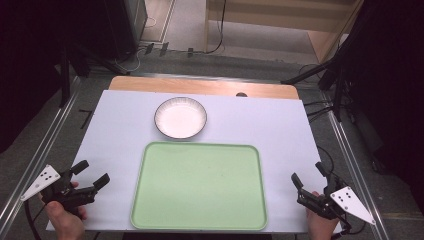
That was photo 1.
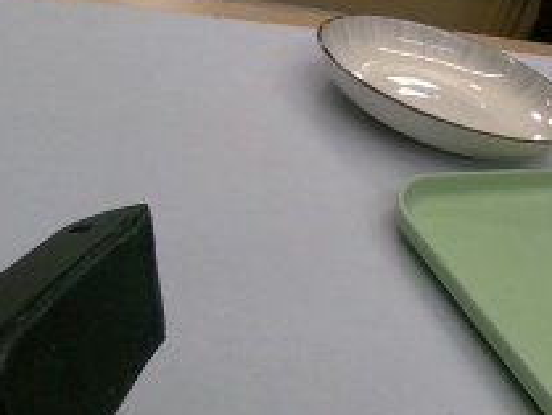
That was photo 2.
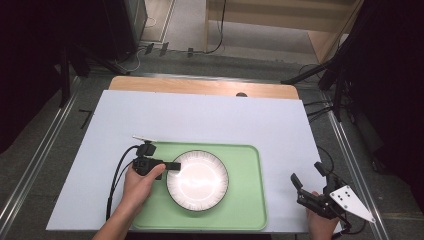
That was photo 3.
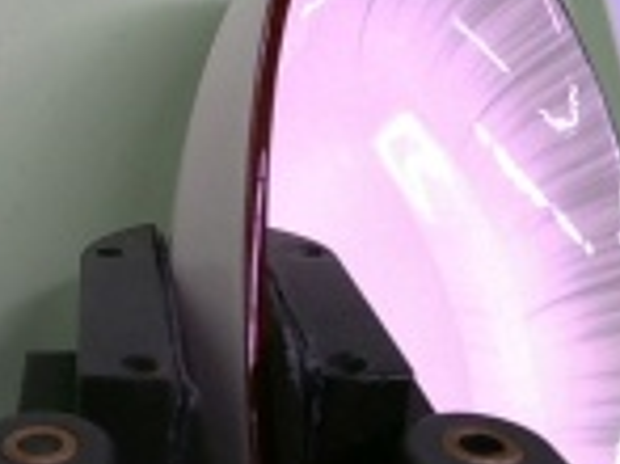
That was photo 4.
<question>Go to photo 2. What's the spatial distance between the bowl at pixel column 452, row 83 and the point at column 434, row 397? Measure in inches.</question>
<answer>11.4 inches</answer>
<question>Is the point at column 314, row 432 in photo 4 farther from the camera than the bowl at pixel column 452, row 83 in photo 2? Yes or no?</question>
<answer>no</answer>
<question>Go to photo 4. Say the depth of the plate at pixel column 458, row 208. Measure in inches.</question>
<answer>8.5 inches</answer>
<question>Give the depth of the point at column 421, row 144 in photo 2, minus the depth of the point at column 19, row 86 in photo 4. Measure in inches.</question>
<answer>8.7 inches</answer>
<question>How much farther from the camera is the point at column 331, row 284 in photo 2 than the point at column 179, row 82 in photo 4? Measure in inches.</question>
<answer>3.4 inches</answer>
